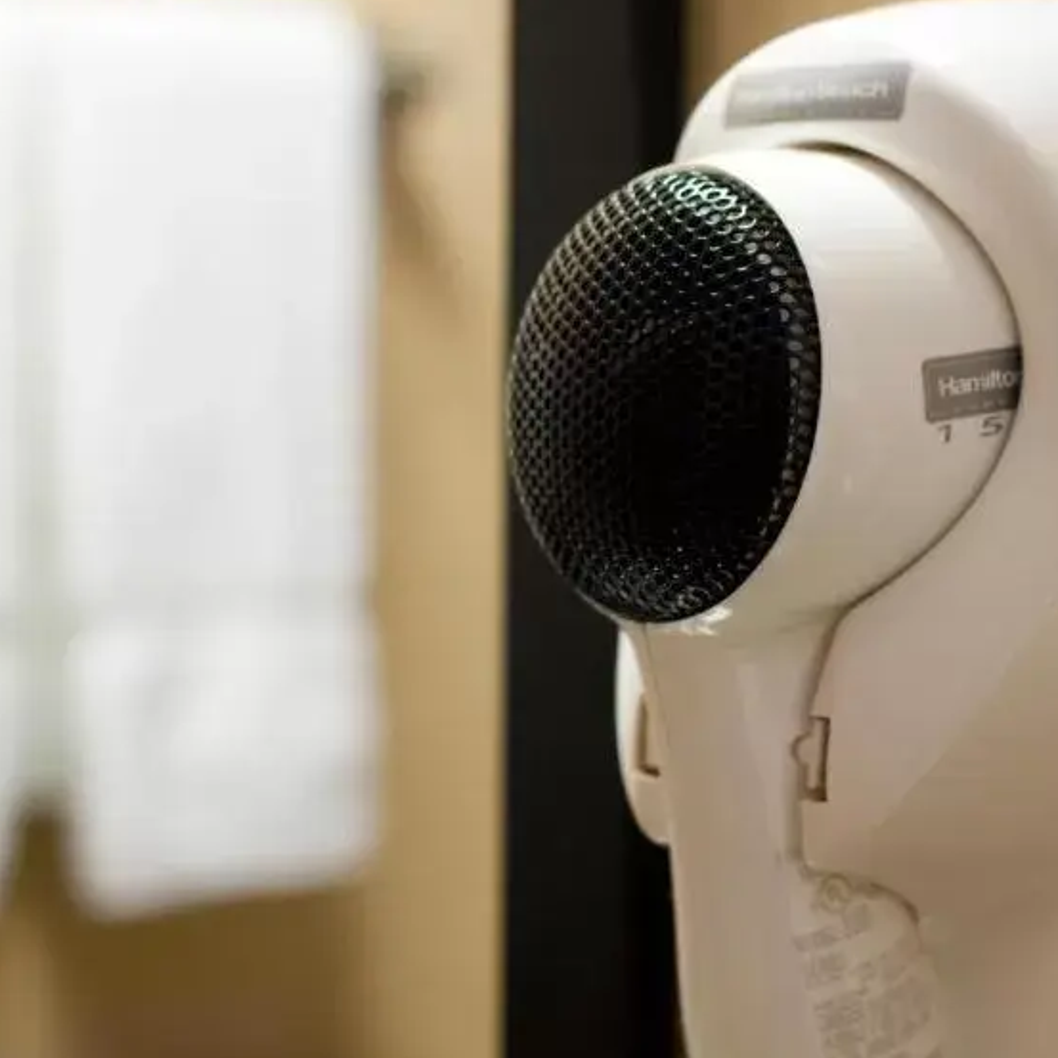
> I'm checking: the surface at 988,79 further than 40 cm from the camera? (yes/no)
Yes
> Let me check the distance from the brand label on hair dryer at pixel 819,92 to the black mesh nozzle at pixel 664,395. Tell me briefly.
Looks like 7.1 cm.
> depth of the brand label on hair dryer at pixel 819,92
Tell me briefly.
That's 56.4 cm.
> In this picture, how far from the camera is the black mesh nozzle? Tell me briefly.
It's roughly 52.7 cm from the lens.
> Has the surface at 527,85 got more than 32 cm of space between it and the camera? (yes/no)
Yes
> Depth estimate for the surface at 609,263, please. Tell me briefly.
It's 54.1 cm away.
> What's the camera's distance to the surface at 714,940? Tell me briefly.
I'd estimate 56.8 cm.
